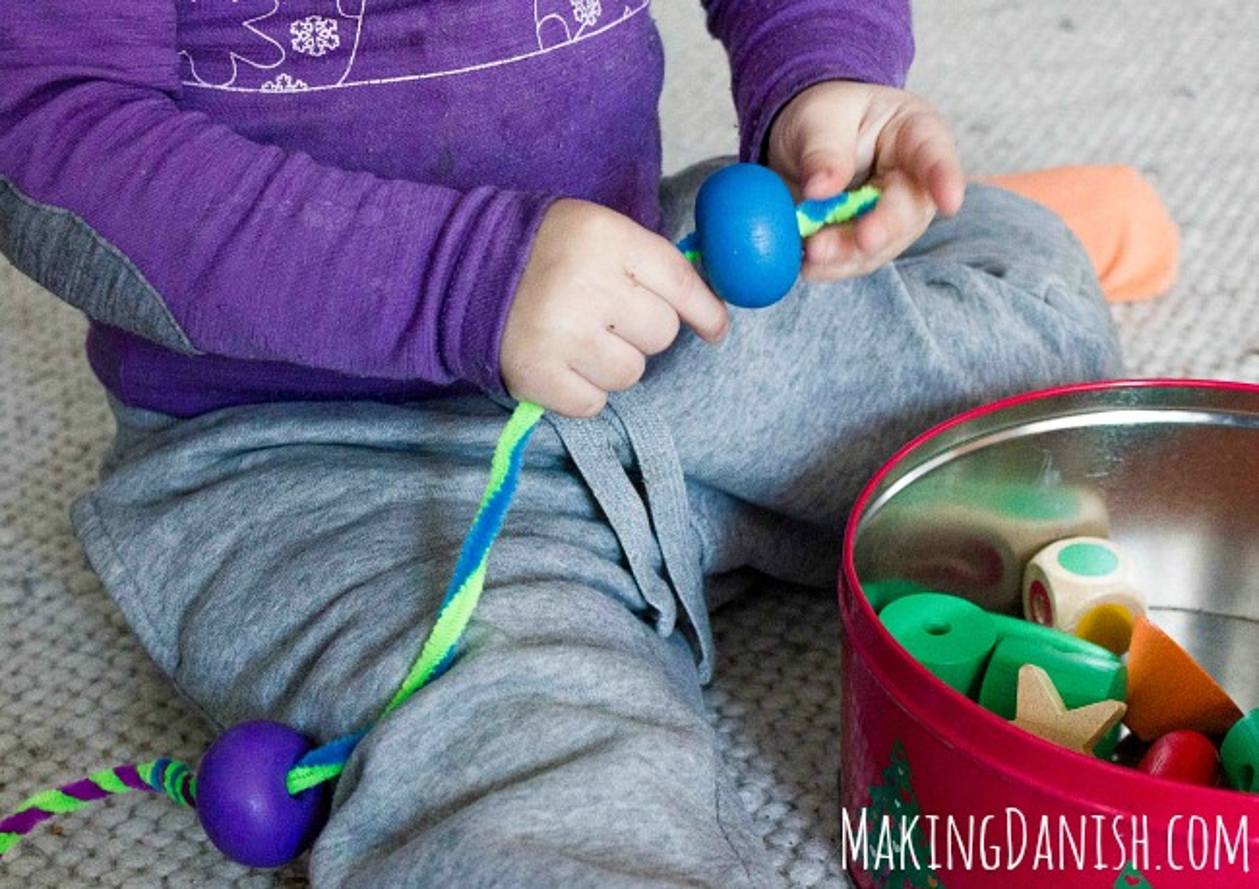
Query: Could you tell me the width of the white wooden bead at (1083, 591)? (in centimeters) Roughly is fine. Leave out the unit.
Result: 3
Query: From this photo, how wide is the purple wooden bead at (258, 795)? (in centimeters) Roughly is fine. Leave out the unit.
Result: 4
Query: How wide must the gripper open to fit around the green wooden bead at (1064, 673)? (in centimeters) Roughly is fine. Leave out the unit.
Result: 3
Query: how big is the blue wooden bead at (748, 235) lengthwise
(in centimeters) Roughly is fine. Leave out the unit.
Result: 3
